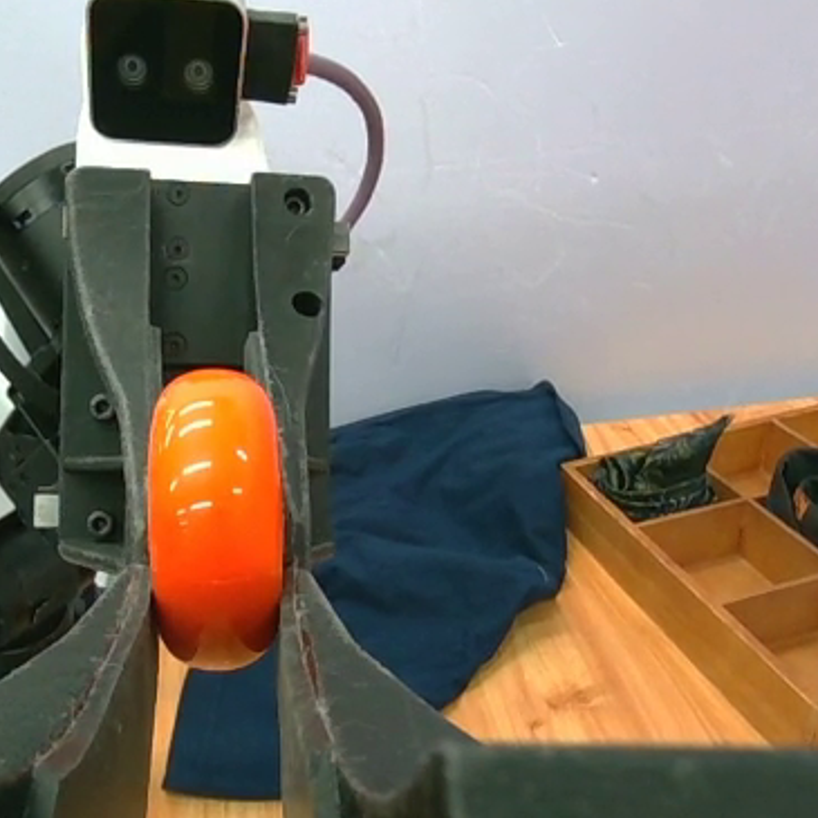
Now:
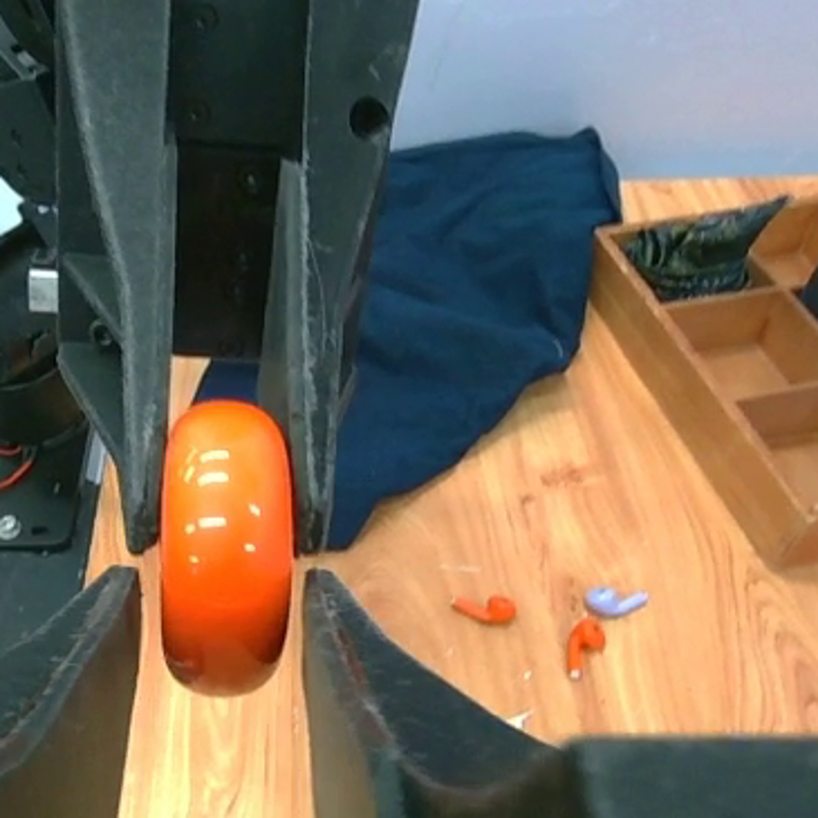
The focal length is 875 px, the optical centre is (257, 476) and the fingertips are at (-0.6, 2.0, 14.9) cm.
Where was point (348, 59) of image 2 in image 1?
[287, 270]
